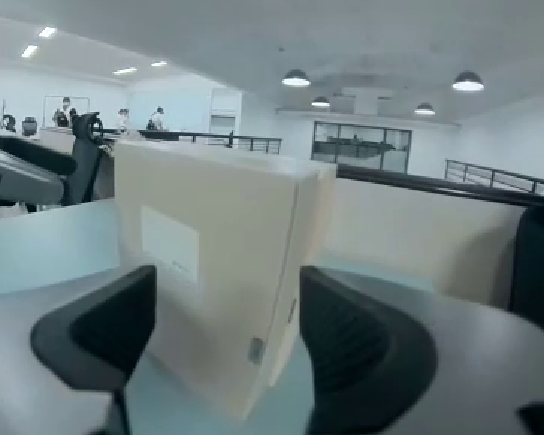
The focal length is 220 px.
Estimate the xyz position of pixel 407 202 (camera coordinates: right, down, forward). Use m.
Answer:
(0.395, -0.027, 0.637)

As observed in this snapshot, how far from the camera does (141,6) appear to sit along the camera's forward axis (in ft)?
5.72

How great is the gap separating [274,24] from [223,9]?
107.2 centimetres

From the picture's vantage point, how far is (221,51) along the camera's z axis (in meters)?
3.41

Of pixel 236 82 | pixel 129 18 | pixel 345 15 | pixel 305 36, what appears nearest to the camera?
pixel 129 18

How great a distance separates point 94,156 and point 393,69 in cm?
662.6

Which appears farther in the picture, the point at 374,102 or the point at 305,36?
the point at 374,102

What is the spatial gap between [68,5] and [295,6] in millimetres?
3465

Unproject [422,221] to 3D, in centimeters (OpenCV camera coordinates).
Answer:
(44.2, 3.2, 63.9)

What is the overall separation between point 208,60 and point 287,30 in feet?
5.74

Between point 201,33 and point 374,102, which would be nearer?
point 201,33

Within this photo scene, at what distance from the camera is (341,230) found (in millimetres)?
731

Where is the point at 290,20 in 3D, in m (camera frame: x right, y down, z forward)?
(0.513, -3.528, 3.131)

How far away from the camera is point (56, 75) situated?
11.756 ft

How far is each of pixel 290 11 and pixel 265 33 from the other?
0.86 meters

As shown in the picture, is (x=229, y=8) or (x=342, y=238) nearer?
(x=342, y=238)

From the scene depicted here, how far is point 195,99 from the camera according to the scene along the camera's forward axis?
5.20 metres

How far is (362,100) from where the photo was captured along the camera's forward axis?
5.60 meters

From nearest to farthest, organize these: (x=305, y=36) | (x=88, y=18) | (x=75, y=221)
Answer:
(x=75, y=221) < (x=88, y=18) < (x=305, y=36)

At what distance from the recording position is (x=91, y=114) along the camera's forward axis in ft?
2.74

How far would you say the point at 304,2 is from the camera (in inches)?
103.64

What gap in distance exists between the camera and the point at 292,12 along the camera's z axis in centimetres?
290.9

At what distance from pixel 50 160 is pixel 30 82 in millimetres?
7489
